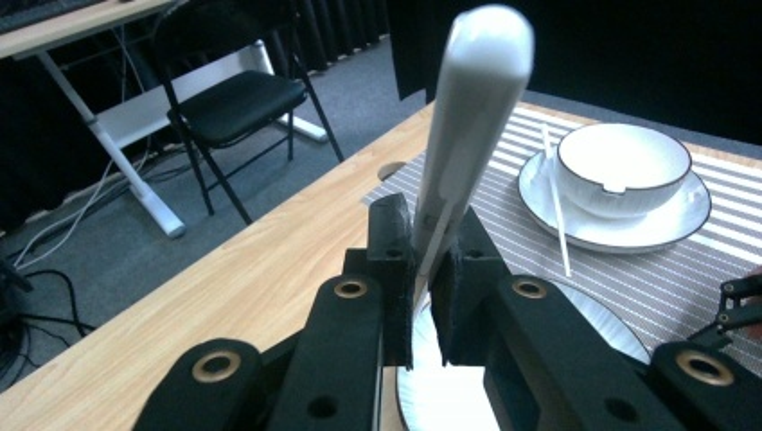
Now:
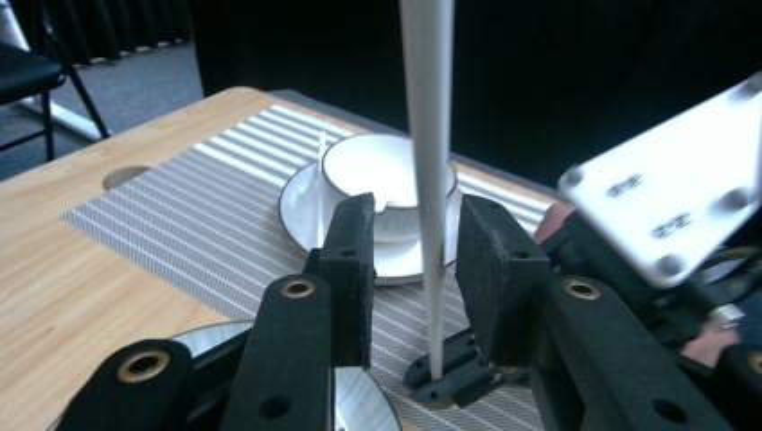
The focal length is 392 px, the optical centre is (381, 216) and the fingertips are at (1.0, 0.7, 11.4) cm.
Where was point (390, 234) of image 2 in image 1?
[625, 211]
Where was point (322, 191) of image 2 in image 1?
[554, 176]
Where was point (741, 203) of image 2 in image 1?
out of view
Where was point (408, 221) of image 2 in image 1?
[643, 200]
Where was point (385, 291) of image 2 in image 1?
[636, 258]
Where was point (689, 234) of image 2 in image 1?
out of view
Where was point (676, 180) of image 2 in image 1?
out of view
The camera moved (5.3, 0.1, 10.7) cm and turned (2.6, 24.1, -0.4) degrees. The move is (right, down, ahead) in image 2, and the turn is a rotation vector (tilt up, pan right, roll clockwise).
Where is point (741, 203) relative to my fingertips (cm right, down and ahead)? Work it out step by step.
Match in image 1: out of view, so can't triangulate
Depth by eye: about 12.5 cm
Right of the camera = (x - centre x) * depth / focal length = (741 - 381) * 12.5 / 392 = 11.5 cm
Down from the camera = (y - centre y) * depth / focal length = (203 - 216) * 12.5 / 392 = -0.4 cm
Offset = (right, down, depth) - fingertips = (11.5, -0.4, 12.5) - (1.0, 0.7, 11.4) = (10.5, -1.1, 1.1) cm
Would closing now pinch that exact spot? no
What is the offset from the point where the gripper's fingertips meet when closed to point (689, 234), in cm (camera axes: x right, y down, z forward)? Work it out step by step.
Match in image 1: out of view, so can't triangulate
Depth by eye: about 12.7 cm
Right of the camera = (x - centre x) * depth / focal length = (689 - 381) * 12.7 / 392 = 10.0 cm
Down from the camera = (y - centre y) * depth / focal length = (234 - 216) * 12.7 / 392 = 0.6 cm
Offset = (right, down, depth) - fingertips = (10.0, 0.6, 12.7) - (1.0, 0.7, 11.4) = (9.0, -0.1, 1.3) cm
Would closing now pinch that exact spot? no
